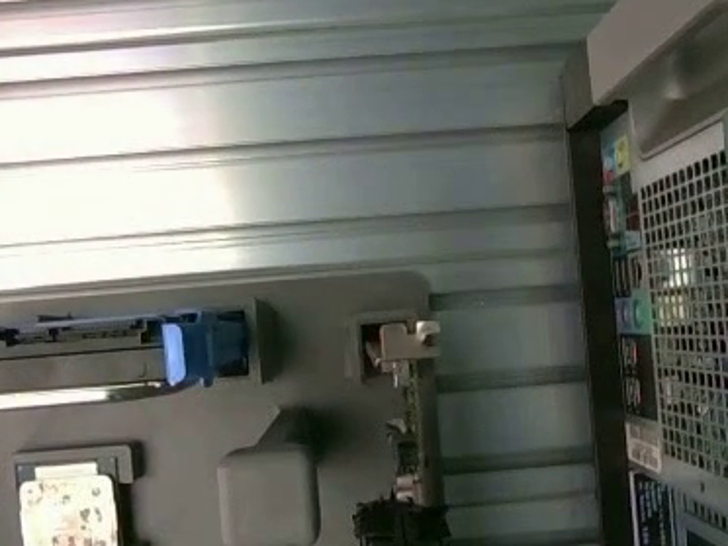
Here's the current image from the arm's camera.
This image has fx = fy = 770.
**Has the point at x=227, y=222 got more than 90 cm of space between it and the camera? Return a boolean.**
False

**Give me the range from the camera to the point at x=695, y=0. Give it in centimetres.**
About 23.2 cm from the camera.

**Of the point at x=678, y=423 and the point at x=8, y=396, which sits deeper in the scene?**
The point at x=678, y=423 is more distant.

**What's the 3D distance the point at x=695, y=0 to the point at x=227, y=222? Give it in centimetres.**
About 22.5 cm.

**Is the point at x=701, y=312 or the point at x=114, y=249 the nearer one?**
Looks like the point at x=701, y=312.

